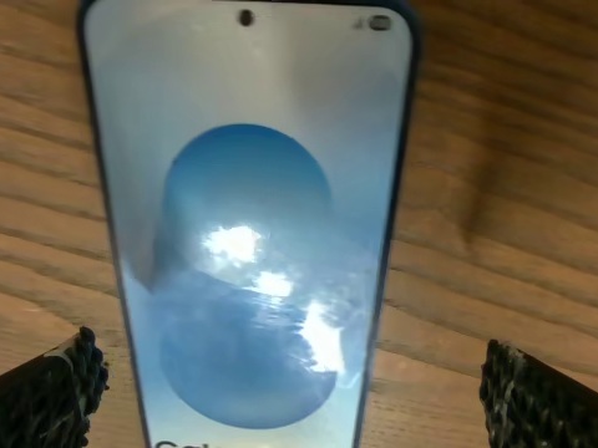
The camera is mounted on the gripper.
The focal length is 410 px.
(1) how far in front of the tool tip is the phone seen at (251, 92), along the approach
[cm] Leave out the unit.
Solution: 2.4
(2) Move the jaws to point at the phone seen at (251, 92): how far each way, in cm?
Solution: left by 0.9, up by 5.9
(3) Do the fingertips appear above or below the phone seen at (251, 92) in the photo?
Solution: below
